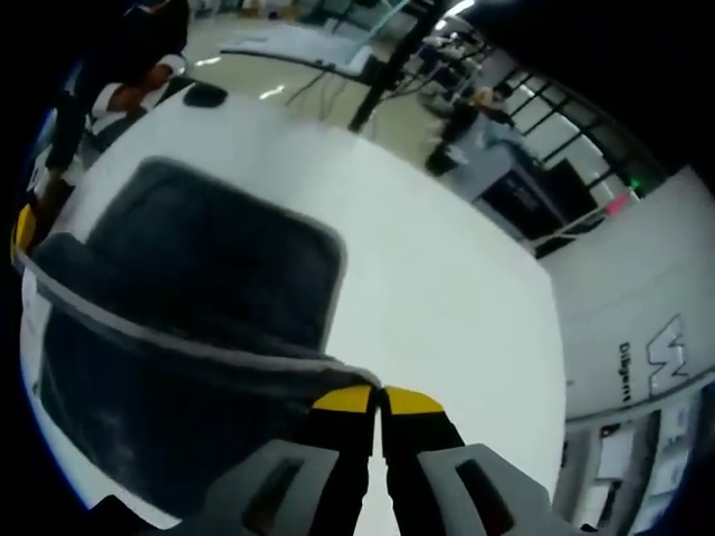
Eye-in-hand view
Operator: Tell me how far into the scene the spot at (x=358, y=98) sits, measured from the camera. Tell me briefly.
Robot: Roughly 2151 mm from the viewpoint.
Operator: Measure how far the spot at (x=346, y=377) and the spot at (x=197, y=407) are from each other. Tell me briefly.
Robot: roughly 147 mm
Operator: Which of the spot at (x=416, y=413) or the spot at (x=303, y=290) is the shorter distance from the camera? Tell me briefly.
Robot: The spot at (x=416, y=413).
Operator: Which is further into the scene, the spot at (x=562, y=280) or the spot at (x=197, y=407)? Answer in a sentence.
Robot: It would be the spot at (x=562, y=280).
Operator: Give me the depth of the spot at (x=517, y=102). Answer in a sentence.
Robot: The depth is 3344 mm.
Operator: what is distance between the spot at (x=303, y=290) and the spot at (x=358, y=98)
Tell me briefly.
Robot: Straight line: 2833 mm.
Operator: The spot at (x=346, y=377) closer than 200 mm to the lens? Answer yes or no.
Robot: Yes
